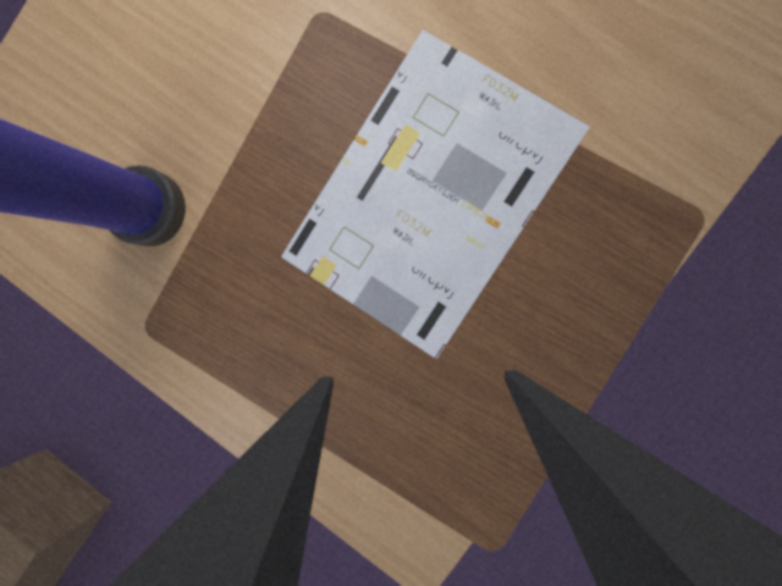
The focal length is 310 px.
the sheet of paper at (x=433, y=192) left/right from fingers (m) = right 0.041
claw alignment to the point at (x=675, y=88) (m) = right 0.291, up 0.156
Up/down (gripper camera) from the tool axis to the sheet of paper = up
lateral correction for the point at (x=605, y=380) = right
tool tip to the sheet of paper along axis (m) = 0.262
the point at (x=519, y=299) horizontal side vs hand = right
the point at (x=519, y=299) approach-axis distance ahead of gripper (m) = 0.213
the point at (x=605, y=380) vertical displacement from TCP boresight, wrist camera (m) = down 0.133
